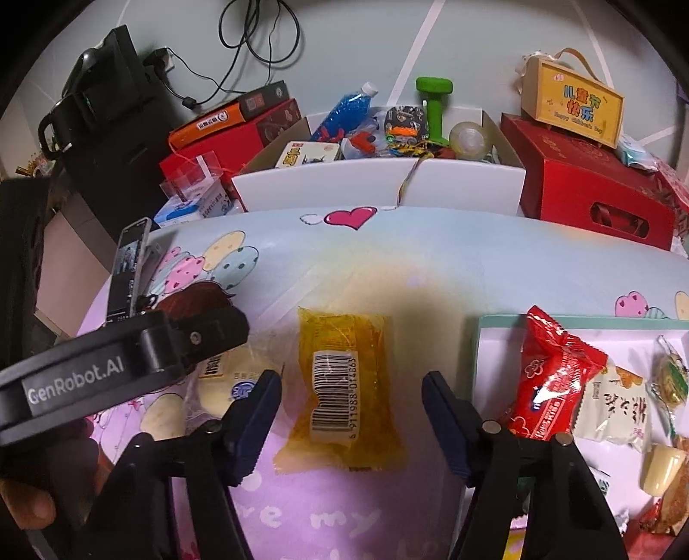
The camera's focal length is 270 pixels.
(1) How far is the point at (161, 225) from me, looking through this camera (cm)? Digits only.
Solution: 42.7
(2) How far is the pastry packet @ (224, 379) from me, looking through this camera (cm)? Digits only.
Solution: 13.7
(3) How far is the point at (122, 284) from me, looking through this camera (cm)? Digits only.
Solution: 26.7
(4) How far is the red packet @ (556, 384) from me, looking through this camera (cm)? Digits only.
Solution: 10.1
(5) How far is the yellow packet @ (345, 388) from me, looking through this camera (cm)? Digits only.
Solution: 12.6
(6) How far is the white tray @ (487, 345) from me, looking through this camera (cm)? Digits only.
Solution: 16.6
